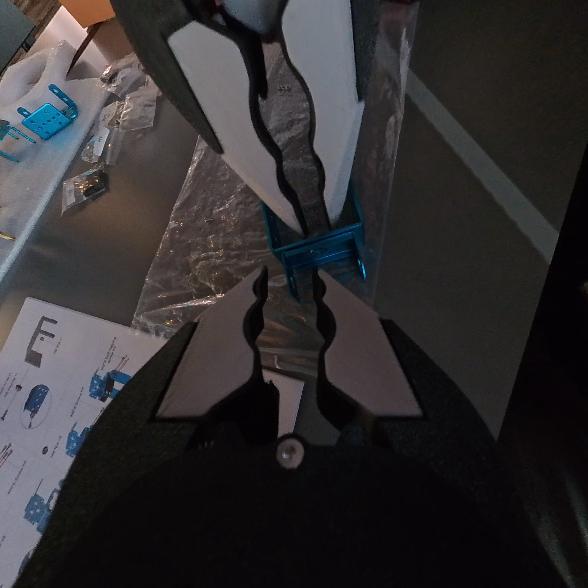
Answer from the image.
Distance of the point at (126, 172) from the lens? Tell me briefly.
The distance between the lens and the point at (126, 172) is 25.0 centimetres.

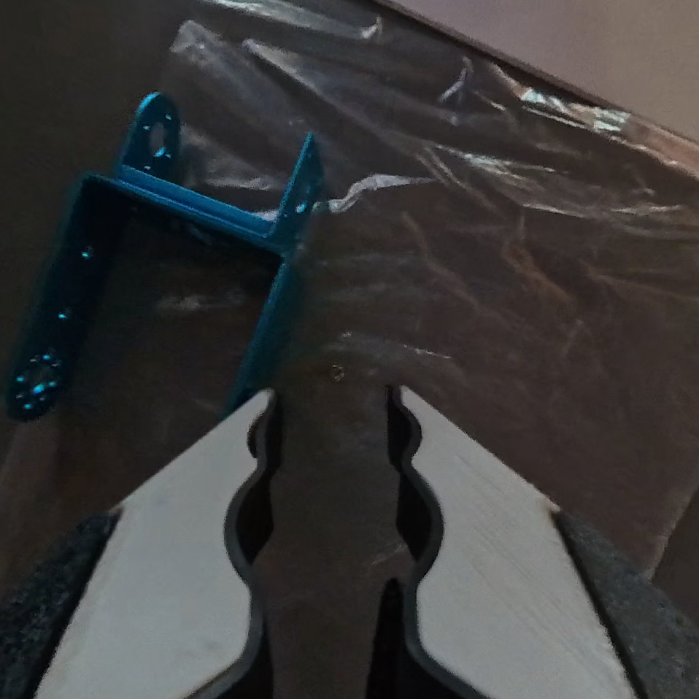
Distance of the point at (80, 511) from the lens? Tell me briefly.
The distance between the lens and the point at (80, 511) is 16.3 centimetres.

